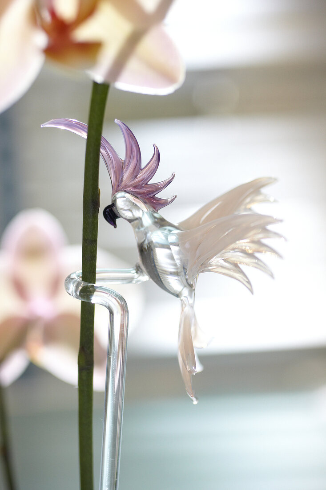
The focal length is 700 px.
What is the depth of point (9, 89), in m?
0.231
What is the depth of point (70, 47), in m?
0.225
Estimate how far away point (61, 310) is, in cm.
33.4
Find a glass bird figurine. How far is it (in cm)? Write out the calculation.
Pixel: (185, 238)
Edge pixels: (68, 119), (250, 289)
Apparent size = √((250 - 68)² + (289 - 119)²) = 249 px
Actual size ≈ 8.0 cm
Distance from the camera = focal length × actual size / apparent size = 700 × 8.0 / 249 = 22.5 cm
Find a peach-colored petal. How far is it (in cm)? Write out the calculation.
Pixel: (63, 349)
Edge pixels: (31, 329), (105, 376)
Apparent size = √((105 - 31)² + (376 - 329)²) = 88 px
Actual size ≈ 4.0 cm
Distance from the camera = focal length × actual size / apparent size = 700 × 4.0 / 88 = 31.8 cm
